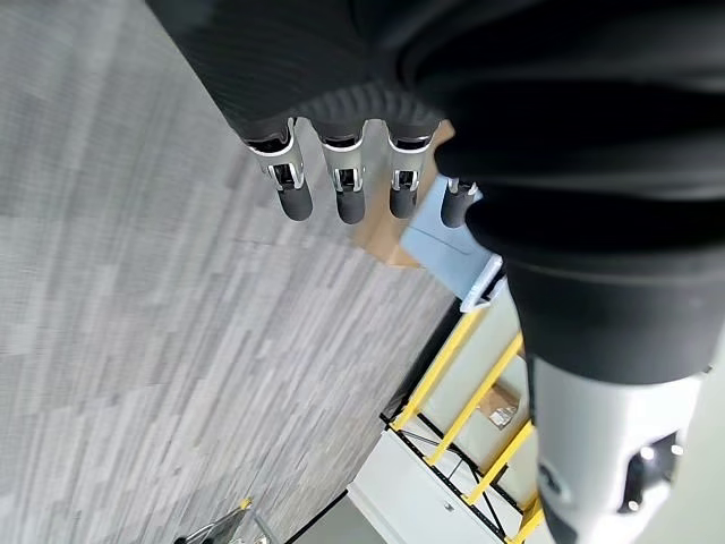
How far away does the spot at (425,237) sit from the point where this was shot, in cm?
85 centimeters.

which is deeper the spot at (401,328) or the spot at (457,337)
The spot at (457,337).

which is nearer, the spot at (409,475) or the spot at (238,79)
The spot at (238,79).

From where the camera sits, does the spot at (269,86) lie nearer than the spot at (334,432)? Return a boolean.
True

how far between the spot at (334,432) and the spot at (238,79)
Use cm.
176 centimeters.

